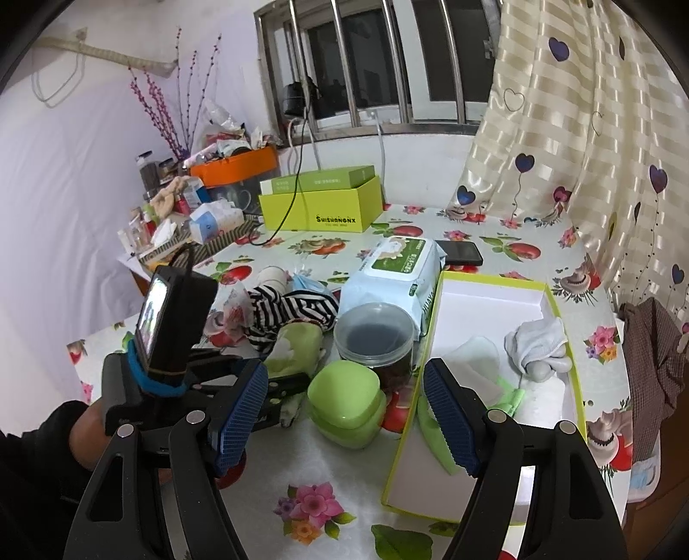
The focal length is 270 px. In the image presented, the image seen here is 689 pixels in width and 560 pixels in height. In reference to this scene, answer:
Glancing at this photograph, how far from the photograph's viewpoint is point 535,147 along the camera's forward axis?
0.357 m

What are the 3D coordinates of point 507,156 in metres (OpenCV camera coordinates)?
(0.337, -0.280, 0.415)

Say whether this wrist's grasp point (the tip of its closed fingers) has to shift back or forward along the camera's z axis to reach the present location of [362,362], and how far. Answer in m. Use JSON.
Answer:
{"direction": "forward", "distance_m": 0.073}

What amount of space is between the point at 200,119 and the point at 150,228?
1.377ft

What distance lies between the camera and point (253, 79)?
2.033 feet

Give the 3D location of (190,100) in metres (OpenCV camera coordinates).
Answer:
(-0.596, -0.750, 0.695)

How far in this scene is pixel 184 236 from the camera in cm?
73.1

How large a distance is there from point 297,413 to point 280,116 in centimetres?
84.3

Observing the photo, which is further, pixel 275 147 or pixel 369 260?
pixel 275 147

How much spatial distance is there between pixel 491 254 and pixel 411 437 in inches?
14.13

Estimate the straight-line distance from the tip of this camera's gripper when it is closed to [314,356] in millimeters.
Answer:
128

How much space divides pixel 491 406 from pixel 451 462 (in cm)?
5.3

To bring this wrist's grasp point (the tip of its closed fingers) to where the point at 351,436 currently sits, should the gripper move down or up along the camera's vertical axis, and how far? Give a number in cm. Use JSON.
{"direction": "down", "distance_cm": 6.7}

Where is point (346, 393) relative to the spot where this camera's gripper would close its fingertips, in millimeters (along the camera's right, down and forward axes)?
(0, 33, 46)

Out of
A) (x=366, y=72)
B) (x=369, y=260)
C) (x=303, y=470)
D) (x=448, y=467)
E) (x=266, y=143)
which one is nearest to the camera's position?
(x=448, y=467)

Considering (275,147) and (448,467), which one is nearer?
(448,467)

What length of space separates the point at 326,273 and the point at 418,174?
372 millimetres

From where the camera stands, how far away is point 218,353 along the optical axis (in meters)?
0.241

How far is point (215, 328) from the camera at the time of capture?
35.1 centimetres

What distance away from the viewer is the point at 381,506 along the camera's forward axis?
148 millimetres

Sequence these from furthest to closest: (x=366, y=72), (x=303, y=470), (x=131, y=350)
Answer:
(x=366, y=72)
(x=303, y=470)
(x=131, y=350)

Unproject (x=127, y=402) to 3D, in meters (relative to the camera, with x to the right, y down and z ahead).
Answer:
(-0.122, 0.062, 0.103)

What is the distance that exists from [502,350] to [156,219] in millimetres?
1047

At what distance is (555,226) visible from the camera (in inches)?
16.23

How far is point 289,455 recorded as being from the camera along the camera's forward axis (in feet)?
0.637

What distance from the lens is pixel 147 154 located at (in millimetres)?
801

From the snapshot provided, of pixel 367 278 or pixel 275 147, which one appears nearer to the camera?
pixel 367 278
